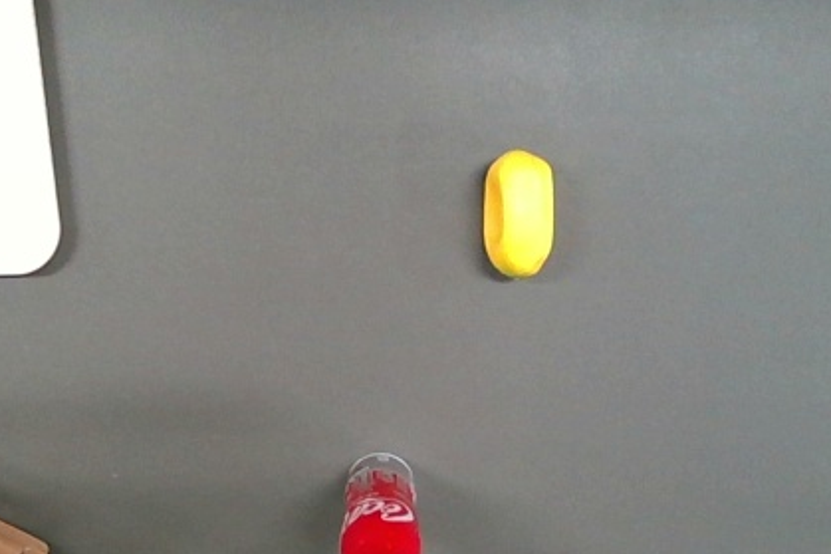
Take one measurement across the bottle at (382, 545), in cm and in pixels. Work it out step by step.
Actual size ≈ 4.8 cm
Edges: (342, 545), (419, 545)
Apparent size = 419 - 342 = 77 px
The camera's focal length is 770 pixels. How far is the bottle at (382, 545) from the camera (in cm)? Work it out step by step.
Depth = focal length × actual size / apparent size = 770 × 4.8 / 77 = 48.0 cm
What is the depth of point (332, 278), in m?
0.554
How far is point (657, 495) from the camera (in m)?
0.585
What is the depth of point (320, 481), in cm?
59.3
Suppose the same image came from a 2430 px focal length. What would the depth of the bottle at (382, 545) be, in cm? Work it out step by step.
Depth = focal length × actual size / apparent size = 2430 × 4.8 / 77 = 151.5 cm
